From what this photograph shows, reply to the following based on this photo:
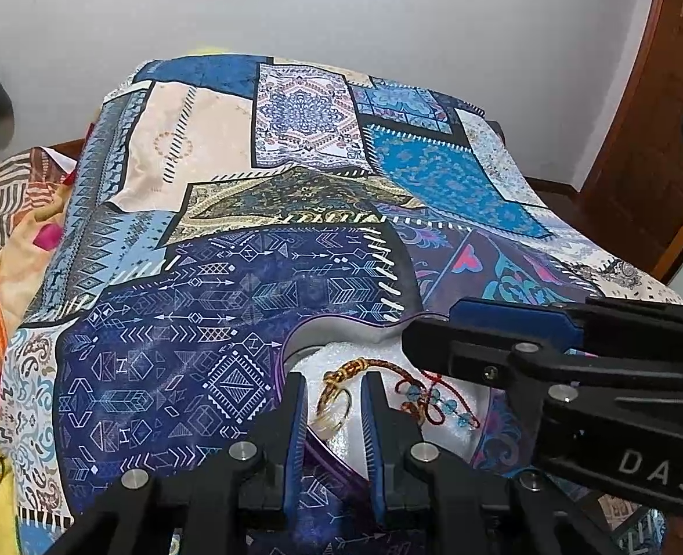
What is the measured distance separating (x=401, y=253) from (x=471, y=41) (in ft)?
4.834

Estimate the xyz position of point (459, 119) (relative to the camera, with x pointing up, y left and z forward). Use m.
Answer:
(0.324, -0.241, 0.652)

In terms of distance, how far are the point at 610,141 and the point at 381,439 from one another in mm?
2307

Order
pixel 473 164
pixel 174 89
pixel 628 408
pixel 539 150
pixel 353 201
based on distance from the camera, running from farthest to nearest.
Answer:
pixel 539 150
pixel 473 164
pixel 174 89
pixel 353 201
pixel 628 408

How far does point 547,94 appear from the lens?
4.699ft

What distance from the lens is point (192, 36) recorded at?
97.2 centimetres

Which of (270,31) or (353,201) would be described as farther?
(270,31)

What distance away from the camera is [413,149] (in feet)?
1.820

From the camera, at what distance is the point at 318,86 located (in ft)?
1.892

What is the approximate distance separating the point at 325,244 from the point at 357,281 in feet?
0.112

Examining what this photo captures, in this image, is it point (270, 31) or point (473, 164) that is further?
point (270, 31)

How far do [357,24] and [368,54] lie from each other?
136mm

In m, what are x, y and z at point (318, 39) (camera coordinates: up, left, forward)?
(0.881, 0.080, 1.103)

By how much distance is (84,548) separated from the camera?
3.8cm

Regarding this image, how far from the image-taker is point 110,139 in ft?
1.194

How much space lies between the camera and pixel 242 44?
105.2cm

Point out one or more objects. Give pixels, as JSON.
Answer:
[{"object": "wooden door", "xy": [660, 104]}, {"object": "braided bracelet", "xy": [350, 371]}]

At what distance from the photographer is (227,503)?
58 mm
